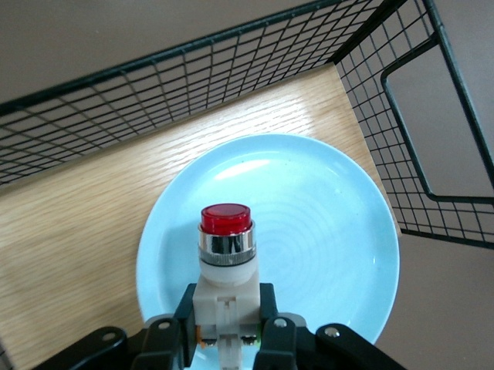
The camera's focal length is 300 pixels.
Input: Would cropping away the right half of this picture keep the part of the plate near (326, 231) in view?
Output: no
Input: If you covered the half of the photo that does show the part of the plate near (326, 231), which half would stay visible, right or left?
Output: left
